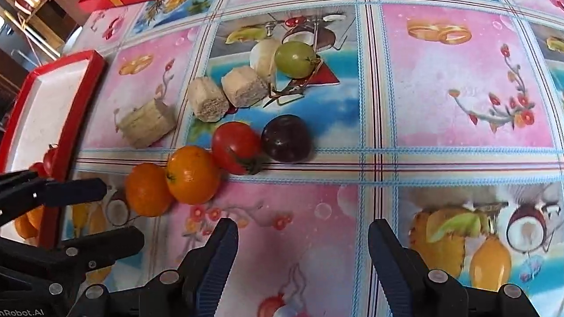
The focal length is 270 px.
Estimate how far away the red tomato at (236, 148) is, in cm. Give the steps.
Real span ≈ 3.0 cm
Opposite edges: (236, 121), (236, 174)
Span in the image = 174 - 121 = 53 px
Depth = focal length × real span / span in the image = 270 × 3.0 / 53 = 15.3 cm
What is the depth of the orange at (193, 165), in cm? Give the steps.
Real span ≈ 3.4 cm
Opposite edges: (193, 145), (193, 204)
Span in the image = 204 - 145 = 59 px
Depth = focal length × real span / span in the image = 270 × 3.4 / 59 = 15.6 cm
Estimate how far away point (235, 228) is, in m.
0.11
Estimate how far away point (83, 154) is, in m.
0.21
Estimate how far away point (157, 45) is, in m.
0.24
